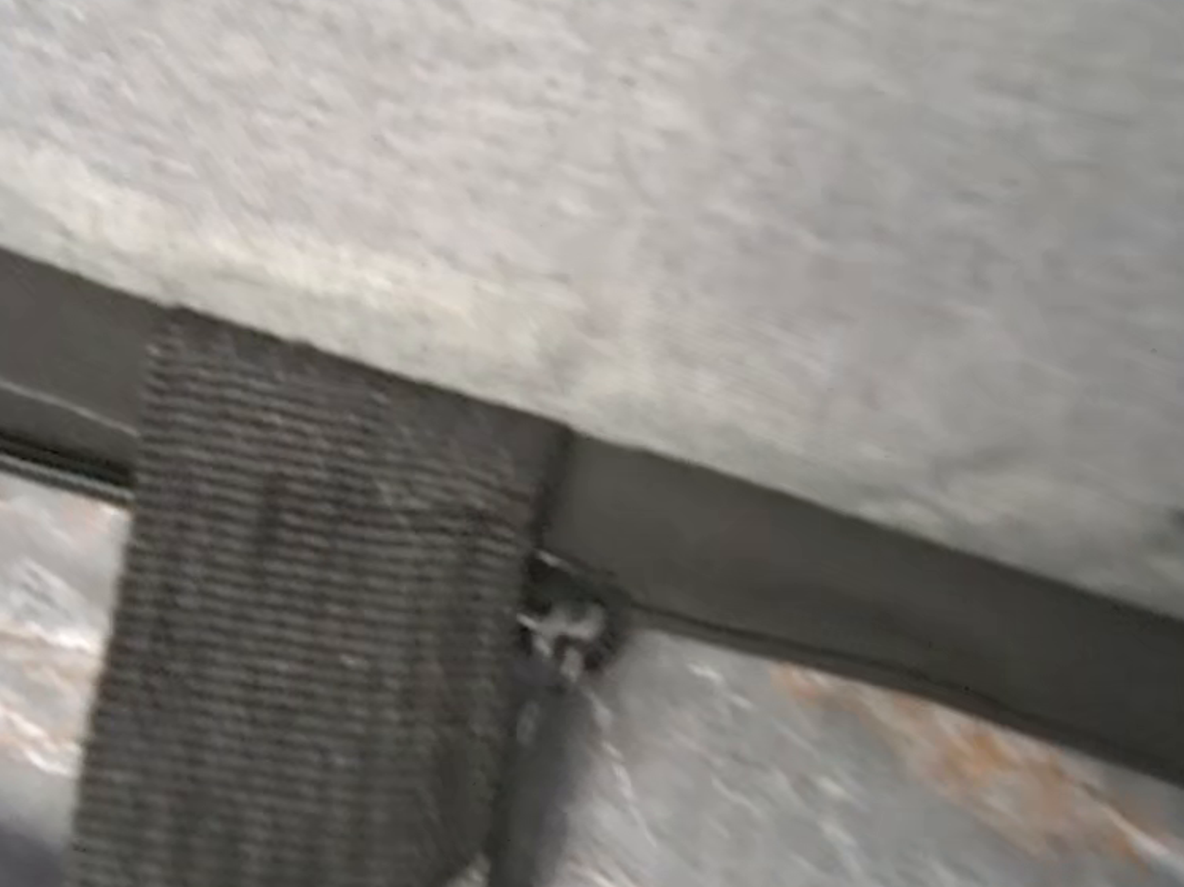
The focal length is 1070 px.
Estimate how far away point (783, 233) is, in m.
0.094
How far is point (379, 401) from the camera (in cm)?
9.8
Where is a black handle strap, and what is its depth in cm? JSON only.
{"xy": [295, 667], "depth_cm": 9.8}
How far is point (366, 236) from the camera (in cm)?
9.3
